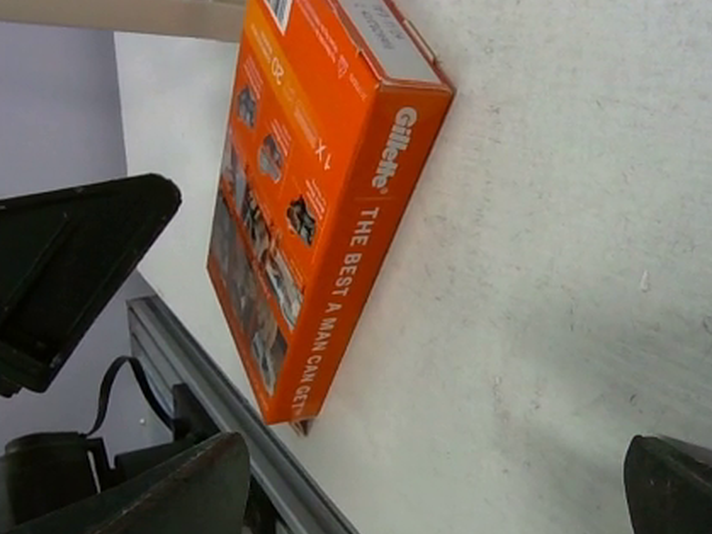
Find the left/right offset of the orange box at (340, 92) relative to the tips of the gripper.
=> Close to 2.4 cm to the left.
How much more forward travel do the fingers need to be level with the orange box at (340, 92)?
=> 9.8 cm ahead.
